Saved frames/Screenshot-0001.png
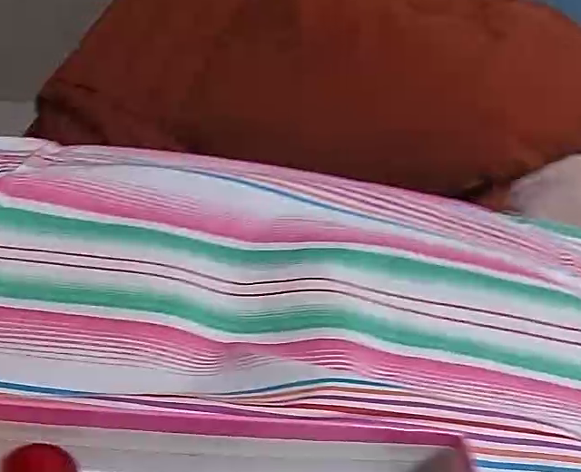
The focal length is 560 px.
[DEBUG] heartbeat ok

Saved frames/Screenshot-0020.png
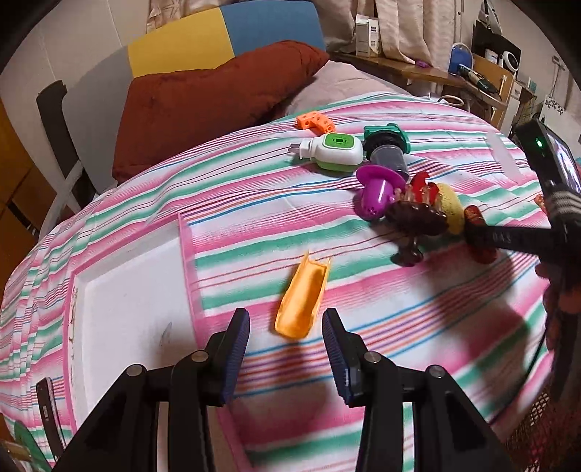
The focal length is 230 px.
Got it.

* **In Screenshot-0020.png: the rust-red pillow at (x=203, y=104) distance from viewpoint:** 15 inches.
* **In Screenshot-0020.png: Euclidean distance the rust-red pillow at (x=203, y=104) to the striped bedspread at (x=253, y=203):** 12 inches.
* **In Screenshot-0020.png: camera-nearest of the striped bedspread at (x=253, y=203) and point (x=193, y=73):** The striped bedspread at (x=253, y=203).
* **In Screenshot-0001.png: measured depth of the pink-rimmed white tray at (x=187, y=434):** 6 inches.
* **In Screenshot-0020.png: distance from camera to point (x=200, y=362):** 3 inches.
